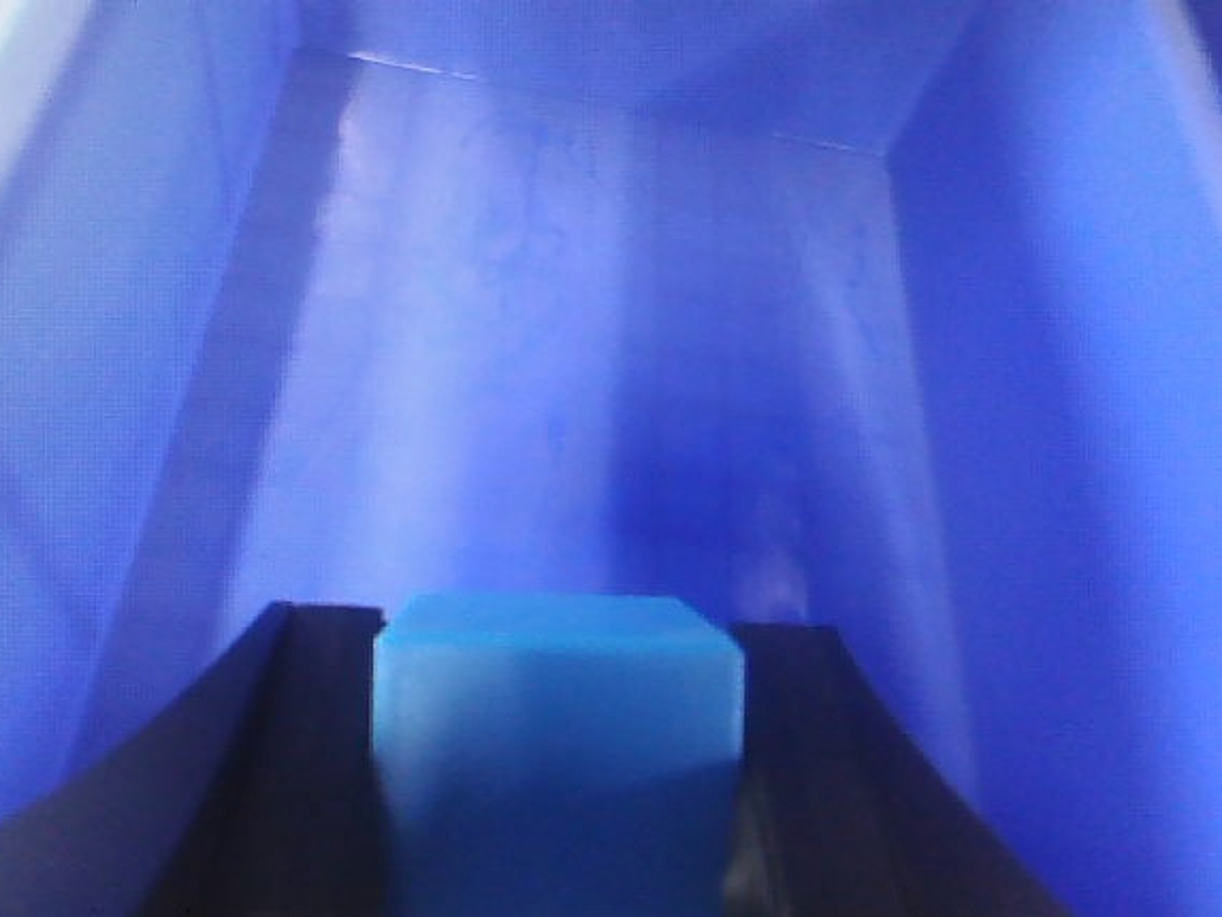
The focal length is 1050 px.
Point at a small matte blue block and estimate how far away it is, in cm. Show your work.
Pixel: (559, 734)
Opposite edges: (387, 805), (730, 810)
Size in pixels = sqrt((730 - 387)^2 + (810 - 805)^2) = 343 px
Real size ≈ 3.0 cm
Depth = focal length * real size / size in pixels = 1050 * 3.0 / 343 = 9.2 cm
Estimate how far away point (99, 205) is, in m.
0.305
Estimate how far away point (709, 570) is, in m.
0.406
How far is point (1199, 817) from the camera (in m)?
0.276
